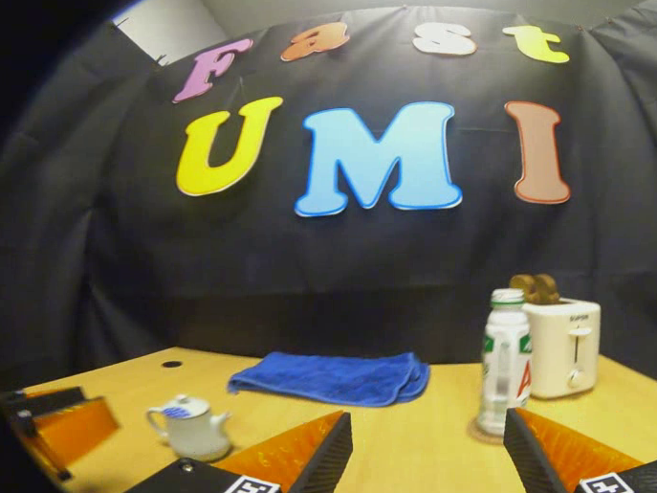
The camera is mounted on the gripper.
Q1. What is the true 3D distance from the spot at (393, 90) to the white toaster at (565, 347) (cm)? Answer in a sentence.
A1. The spot at (393, 90) and the white toaster at (565, 347) are 74.0 cm apart.

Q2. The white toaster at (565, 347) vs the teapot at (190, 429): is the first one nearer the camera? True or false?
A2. false

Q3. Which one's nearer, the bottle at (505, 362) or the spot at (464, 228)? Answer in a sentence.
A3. Of the bottle at (505, 362) and the spot at (464, 228), the one in front from the camera's view is the bottle at (505, 362).

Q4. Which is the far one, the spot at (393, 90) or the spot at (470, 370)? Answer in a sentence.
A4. Between the spot at (393, 90) and the spot at (470, 370), the object deeper in the scene is the spot at (393, 90).

